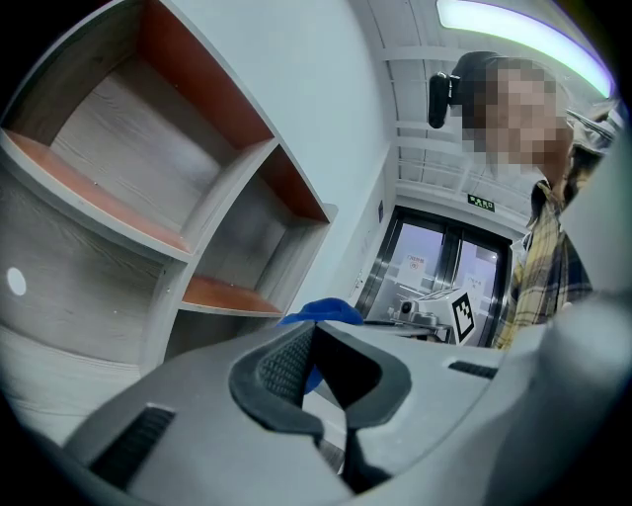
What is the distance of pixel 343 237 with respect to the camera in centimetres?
83.9

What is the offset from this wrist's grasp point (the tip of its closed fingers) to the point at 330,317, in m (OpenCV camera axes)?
(0.009, 0.013, 0.034)

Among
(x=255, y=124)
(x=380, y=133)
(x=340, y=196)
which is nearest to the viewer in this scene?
(x=255, y=124)

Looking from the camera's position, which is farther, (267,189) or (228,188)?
(267,189)

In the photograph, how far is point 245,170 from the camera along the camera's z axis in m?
0.179

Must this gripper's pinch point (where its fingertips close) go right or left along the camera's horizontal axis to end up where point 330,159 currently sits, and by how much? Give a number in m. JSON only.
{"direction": "right", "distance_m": 0.055}

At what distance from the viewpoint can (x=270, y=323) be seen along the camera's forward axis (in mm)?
359

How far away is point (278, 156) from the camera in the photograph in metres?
0.234

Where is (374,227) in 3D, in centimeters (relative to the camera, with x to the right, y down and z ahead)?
(65.7, -26.8, 153.9)

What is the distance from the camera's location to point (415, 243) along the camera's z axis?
192.5 cm

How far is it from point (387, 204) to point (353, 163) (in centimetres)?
122.8

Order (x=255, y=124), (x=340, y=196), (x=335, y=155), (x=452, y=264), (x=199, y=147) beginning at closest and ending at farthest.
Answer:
(x=255, y=124), (x=199, y=147), (x=335, y=155), (x=340, y=196), (x=452, y=264)

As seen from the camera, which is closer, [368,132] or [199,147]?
[199,147]

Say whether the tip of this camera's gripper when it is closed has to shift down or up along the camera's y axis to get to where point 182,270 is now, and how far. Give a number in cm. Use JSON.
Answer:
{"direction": "up", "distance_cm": 3.1}

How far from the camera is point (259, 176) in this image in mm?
325

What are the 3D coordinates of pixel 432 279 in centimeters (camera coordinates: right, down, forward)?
(157.2, 35.6, 167.4)

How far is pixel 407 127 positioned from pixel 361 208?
1311 millimetres

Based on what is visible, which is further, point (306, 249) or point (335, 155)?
point (335, 155)

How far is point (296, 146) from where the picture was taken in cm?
38.1

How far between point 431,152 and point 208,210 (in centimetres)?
216.4

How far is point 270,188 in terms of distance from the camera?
1.190 ft

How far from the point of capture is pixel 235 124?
0.182 m

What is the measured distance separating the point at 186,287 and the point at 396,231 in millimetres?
2420

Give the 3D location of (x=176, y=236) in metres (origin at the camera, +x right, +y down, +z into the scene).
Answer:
(-0.227, -0.026, 0.194)

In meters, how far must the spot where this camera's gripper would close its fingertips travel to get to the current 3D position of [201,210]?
0.239

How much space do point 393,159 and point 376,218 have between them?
0.707 meters

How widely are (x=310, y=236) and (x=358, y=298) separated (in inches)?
69.74
